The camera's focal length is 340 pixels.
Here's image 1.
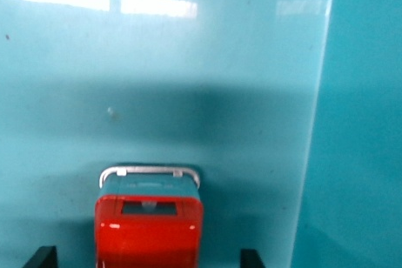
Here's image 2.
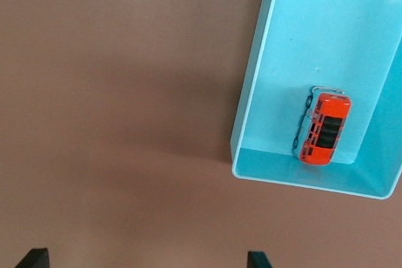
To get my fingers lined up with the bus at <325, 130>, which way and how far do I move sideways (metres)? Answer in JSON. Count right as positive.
{"right_m": 0.244}

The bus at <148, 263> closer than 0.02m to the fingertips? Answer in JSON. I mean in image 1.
{"result": false}

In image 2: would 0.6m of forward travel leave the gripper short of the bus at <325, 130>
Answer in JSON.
{"result": false}

